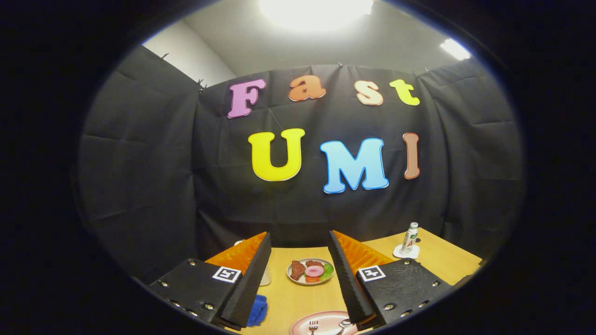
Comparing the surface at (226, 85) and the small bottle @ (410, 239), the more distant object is the surface at (226, 85).
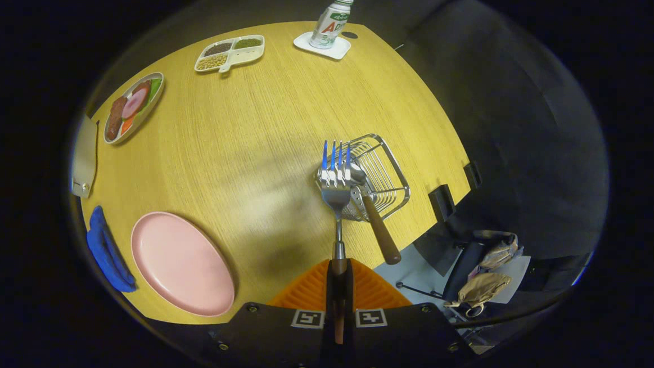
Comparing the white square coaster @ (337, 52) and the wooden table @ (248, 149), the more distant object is the white square coaster.
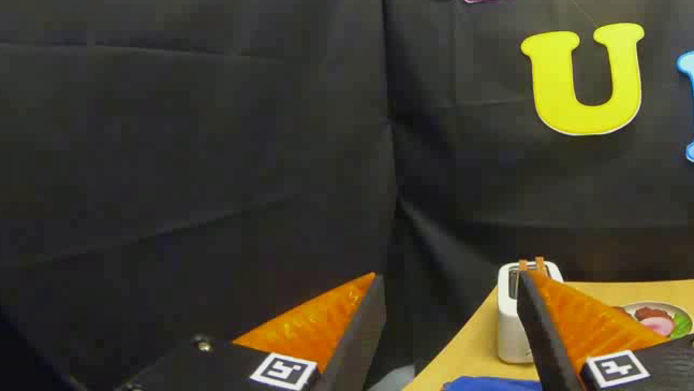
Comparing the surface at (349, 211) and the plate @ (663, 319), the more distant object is the surface at (349, 211).
